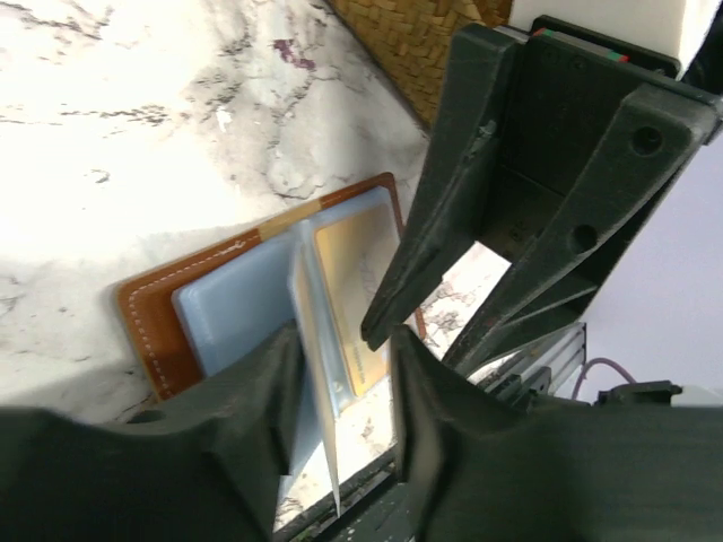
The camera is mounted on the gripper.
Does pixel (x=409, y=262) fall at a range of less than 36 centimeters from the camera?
Yes.
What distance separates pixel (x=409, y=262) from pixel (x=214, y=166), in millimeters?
Approximately 82 millimeters.
